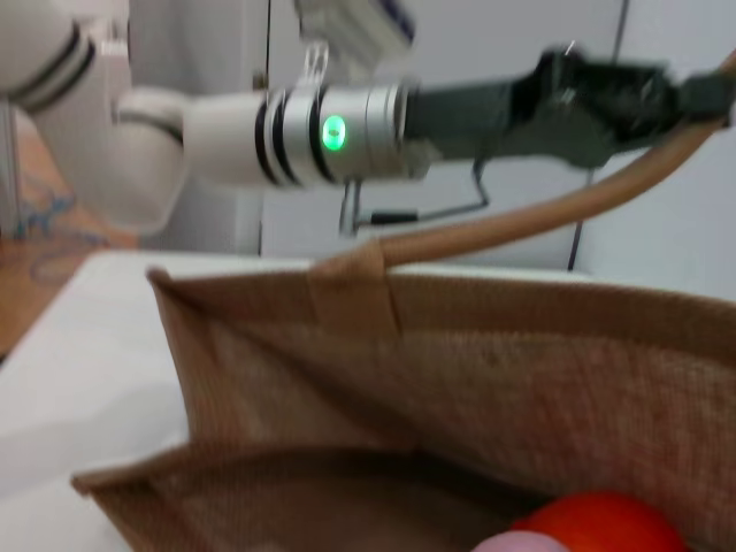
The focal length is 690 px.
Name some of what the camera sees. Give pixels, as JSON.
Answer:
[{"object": "orange", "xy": [607, 527]}]

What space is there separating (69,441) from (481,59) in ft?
1.89

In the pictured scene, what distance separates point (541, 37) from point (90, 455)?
628mm

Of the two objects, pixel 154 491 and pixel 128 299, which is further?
pixel 128 299

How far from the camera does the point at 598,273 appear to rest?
0.83 meters

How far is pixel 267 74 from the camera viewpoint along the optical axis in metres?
0.76

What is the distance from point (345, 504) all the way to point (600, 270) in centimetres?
53.3

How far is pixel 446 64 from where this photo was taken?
77.8 cm

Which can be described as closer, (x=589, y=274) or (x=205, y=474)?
(x=205, y=474)

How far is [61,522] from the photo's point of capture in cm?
37.3

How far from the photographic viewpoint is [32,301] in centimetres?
219.6

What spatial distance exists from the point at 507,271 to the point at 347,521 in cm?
52.1

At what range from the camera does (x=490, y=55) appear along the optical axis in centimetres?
78.0

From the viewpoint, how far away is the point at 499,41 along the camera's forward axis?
77.6 centimetres

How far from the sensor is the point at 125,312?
0.63 m

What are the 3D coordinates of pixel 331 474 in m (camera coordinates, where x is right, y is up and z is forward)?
(-0.027, -0.119, 0.424)

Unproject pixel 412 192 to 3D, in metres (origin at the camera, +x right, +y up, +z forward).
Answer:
(0.044, 0.101, 0.829)
